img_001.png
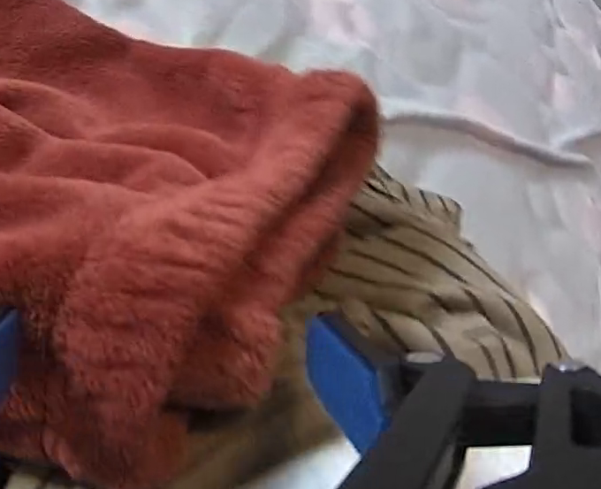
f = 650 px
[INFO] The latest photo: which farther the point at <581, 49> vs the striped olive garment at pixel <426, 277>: the point at <581, 49>
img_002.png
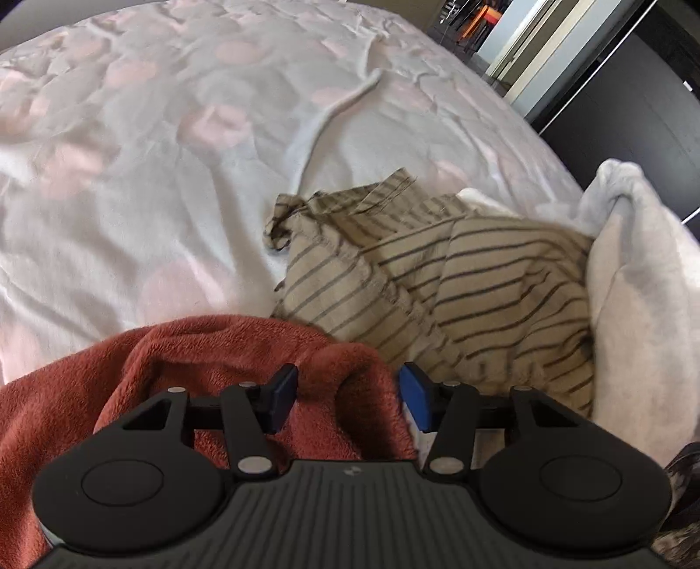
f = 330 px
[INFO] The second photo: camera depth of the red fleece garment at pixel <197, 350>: 145 mm
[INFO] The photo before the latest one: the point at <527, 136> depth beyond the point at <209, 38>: 162 mm
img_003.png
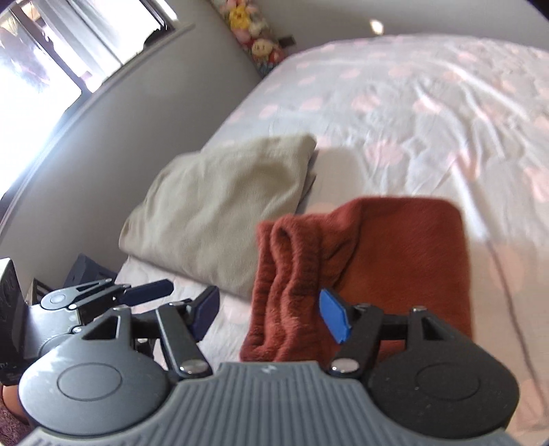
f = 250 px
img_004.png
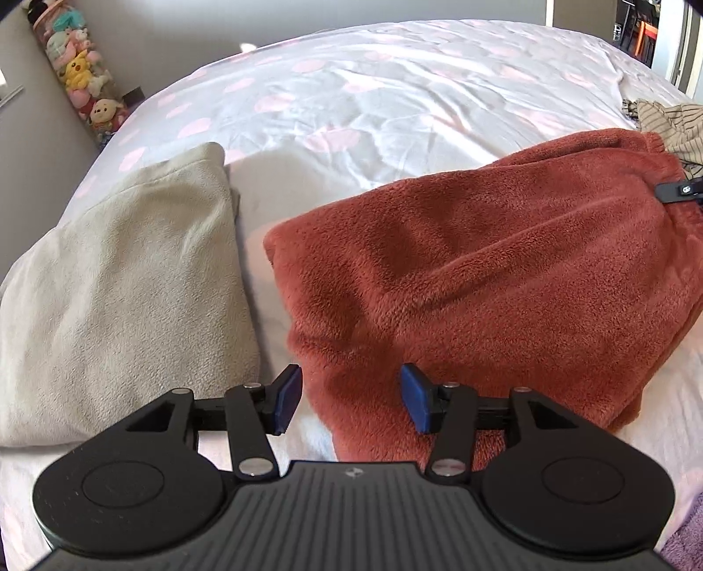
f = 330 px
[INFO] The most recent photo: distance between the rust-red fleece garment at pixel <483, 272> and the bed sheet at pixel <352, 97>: 393 mm
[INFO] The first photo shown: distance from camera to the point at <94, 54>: 278 mm
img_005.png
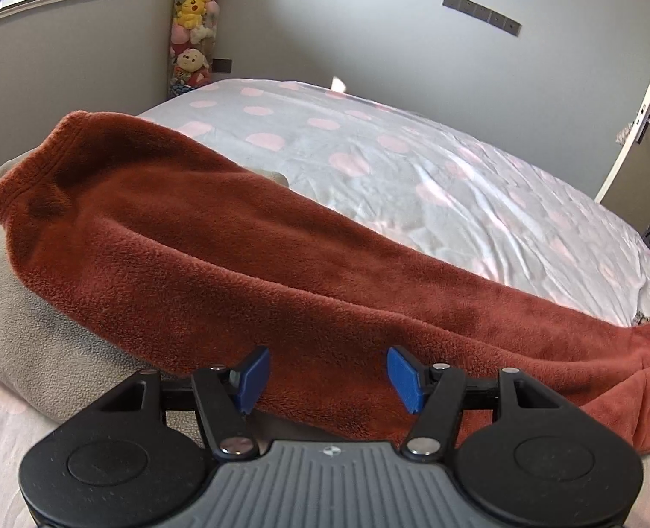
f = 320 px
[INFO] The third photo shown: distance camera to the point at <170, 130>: 1401 mm
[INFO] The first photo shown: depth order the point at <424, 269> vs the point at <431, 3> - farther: the point at <431, 3>
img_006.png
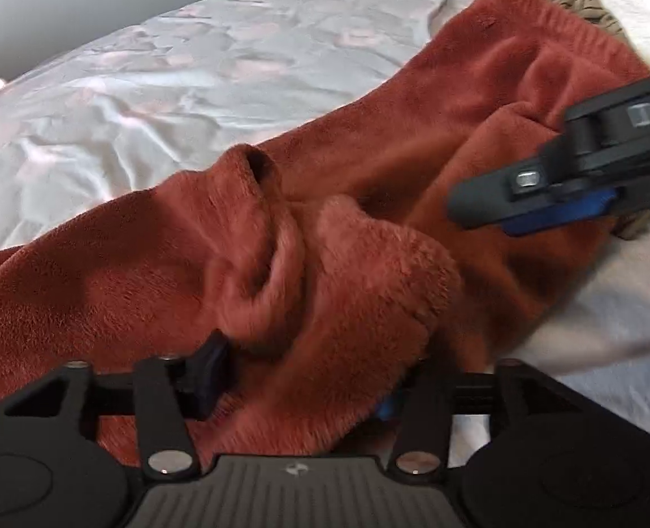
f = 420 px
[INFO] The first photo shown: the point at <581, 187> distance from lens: 568 mm
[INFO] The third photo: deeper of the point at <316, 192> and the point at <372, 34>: the point at <372, 34>
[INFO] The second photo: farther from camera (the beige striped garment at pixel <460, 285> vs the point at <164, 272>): the point at <164, 272>
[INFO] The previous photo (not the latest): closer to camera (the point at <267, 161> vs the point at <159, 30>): the point at <267, 161>
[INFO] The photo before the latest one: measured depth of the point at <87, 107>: 1025 mm
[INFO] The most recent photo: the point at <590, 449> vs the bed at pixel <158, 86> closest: the point at <590, 449>
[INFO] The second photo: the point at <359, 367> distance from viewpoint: 139 mm
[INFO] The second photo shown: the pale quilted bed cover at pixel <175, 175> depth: 229 mm
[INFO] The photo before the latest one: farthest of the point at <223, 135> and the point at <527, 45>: the point at <527, 45>
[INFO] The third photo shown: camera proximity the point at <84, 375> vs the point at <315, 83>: the point at <84, 375>
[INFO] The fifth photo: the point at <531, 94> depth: 1272 mm
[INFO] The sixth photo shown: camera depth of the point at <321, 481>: 59 mm
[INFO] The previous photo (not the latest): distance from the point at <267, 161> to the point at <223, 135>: 131 mm
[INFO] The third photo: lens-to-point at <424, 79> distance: 469 mm
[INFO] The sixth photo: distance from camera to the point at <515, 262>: 219 mm
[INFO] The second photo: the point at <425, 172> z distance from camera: 333 mm
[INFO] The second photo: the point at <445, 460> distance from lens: 63 mm
